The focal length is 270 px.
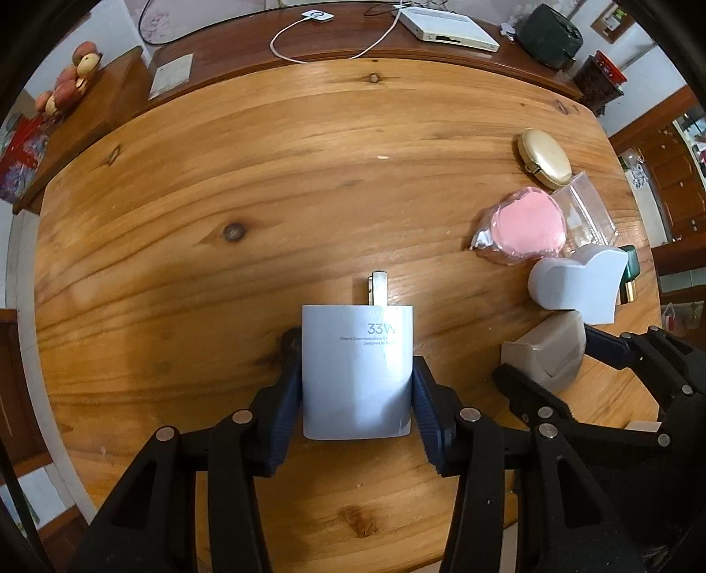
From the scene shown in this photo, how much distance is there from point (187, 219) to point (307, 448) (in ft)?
0.437

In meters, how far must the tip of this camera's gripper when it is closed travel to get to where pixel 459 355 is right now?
0.055

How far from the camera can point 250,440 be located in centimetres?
6.9

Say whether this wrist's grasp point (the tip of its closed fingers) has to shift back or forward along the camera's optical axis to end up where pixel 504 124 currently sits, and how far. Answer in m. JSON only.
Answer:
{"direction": "forward", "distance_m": 0.024}

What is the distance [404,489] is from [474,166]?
0.196 metres

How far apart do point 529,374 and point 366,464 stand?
95 mm

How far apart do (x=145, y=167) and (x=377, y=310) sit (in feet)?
0.550

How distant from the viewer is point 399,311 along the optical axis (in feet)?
0.346

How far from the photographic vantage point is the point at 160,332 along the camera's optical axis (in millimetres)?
114

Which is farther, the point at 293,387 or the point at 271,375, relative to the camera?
the point at 271,375

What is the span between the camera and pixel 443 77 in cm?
15.4

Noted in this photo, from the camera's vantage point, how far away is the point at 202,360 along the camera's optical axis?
4.55 inches

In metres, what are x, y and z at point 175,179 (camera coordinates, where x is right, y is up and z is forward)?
(-0.104, 0.067, 0.122)

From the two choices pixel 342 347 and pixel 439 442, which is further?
pixel 342 347

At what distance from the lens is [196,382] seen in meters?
0.114

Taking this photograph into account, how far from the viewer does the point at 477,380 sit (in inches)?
5.15

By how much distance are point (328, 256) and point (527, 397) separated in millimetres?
118

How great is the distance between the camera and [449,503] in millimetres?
121

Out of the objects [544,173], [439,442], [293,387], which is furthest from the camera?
[544,173]

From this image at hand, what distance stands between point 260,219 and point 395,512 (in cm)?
17.8

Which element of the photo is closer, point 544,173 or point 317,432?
point 317,432

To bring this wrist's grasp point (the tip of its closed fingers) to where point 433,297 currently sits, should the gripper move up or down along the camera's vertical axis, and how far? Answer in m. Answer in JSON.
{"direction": "up", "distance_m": 0.033}

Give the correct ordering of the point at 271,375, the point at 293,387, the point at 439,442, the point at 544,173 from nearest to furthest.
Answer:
the point at 439,442, the point at 293,387, the point at 271,375, the point at 544,173

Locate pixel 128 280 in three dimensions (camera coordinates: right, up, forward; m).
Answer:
(-0.127, 0.008, 0.113)

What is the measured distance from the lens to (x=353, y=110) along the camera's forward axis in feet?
0.457

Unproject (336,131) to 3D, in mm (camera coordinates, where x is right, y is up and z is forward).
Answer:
(-11, 95, 136)

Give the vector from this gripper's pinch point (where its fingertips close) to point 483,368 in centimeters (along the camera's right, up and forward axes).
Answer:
(7.1, -0.5, 0.1)
